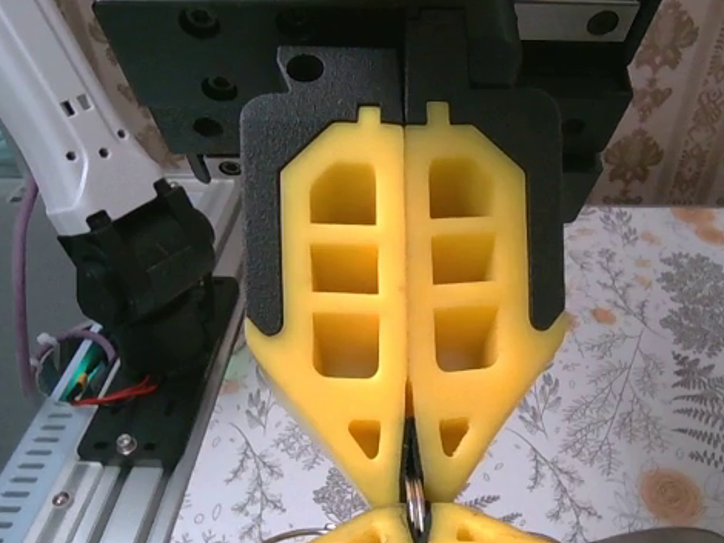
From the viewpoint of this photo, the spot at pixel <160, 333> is 0.436m away.
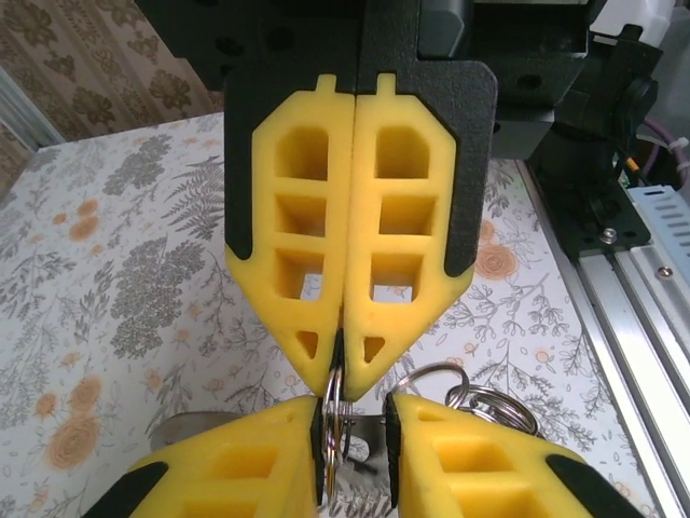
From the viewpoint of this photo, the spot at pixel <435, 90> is 0.079m away.
